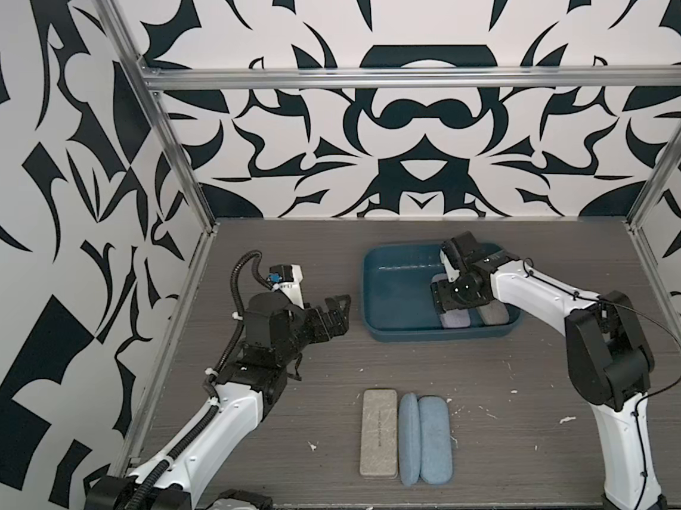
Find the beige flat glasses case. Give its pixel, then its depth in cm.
(378, 433), 83.9 cm
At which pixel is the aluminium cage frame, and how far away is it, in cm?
(509, 72), 97.3 cm
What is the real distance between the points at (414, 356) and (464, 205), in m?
0.471
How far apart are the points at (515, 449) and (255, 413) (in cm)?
51.4
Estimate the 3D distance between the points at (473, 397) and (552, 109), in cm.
66.5
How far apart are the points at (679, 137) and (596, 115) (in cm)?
20.4
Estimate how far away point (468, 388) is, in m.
0.931
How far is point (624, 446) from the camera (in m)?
0.609
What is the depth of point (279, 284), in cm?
73.9
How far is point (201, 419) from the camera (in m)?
0.514
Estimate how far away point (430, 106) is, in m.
1.023
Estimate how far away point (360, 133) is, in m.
1.073
